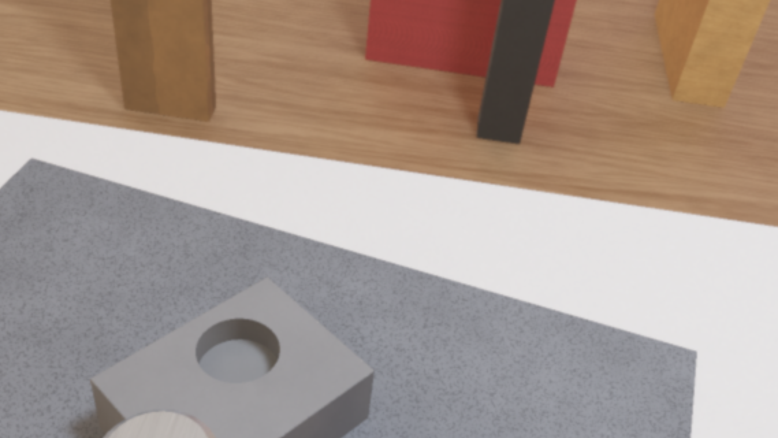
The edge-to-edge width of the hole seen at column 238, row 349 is 2 inches.
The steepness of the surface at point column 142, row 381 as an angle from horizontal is 0 degrees.
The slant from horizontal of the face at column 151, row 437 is 0 degrees.
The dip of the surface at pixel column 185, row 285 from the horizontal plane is 0 degrees.
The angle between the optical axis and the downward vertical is 49 degrees.
